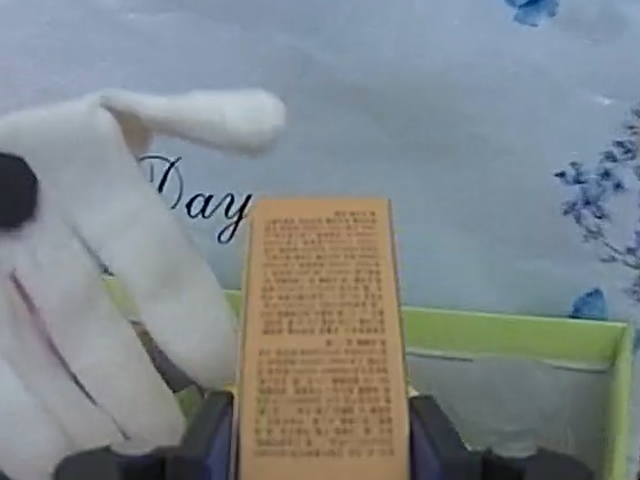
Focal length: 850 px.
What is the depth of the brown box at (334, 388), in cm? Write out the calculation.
True size: about 2.7 cm
Edges: (238, 388), (406, 388)
Apparent size = 406 - 238 = 168 px
Depth = focal length * true size / apparent size = 850 * 2.7 / 168 = 13.7 cm
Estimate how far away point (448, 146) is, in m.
0.295
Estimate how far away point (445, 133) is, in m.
0.293
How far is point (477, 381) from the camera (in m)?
0.320
